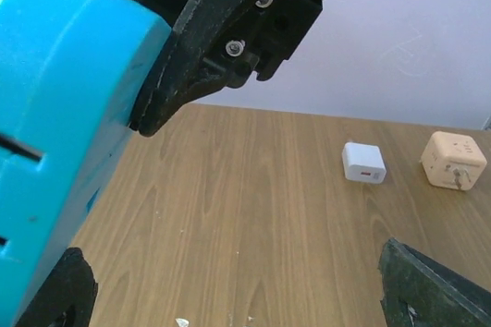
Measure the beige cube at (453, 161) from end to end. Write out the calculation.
True size ≈ 7.5 cm
Edge pixels: (449, 188), (458, 134)
Apparent size = √((458 - 449)² + (188 - 134)²) = 55 px
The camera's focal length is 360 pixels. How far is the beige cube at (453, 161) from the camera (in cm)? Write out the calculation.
Depth = focal length × true size / apparent size = 360 × 7.5 / 55 = 49.1 cm
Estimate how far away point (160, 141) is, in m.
0.534
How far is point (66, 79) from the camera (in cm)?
4.4
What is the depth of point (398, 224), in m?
0.437
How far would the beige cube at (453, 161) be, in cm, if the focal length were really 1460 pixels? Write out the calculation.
Depth = focal length × true size / apparent size = 1460 × 7.5 / 55 = 199.1 cm
